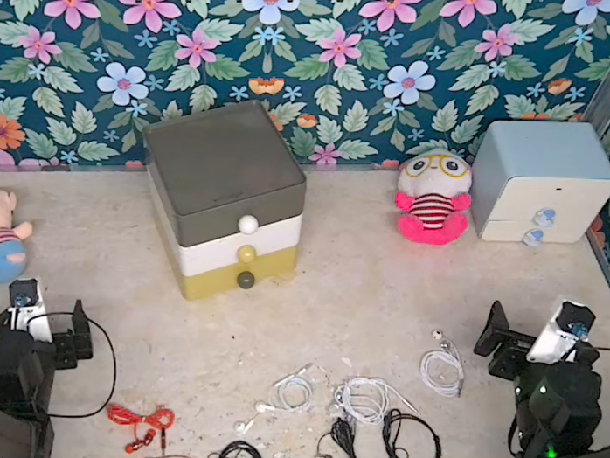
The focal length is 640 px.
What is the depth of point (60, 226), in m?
1.15
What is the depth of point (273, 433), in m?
0.90
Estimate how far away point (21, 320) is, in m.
0.81
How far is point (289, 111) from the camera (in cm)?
116.6
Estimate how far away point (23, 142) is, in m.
1.22
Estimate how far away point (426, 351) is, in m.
0.98
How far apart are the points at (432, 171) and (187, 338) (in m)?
0.52
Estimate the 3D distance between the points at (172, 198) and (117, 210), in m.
0.29
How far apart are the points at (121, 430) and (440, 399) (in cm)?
46.4
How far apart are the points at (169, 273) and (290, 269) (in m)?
0.20
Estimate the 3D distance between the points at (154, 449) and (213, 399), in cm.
11.0
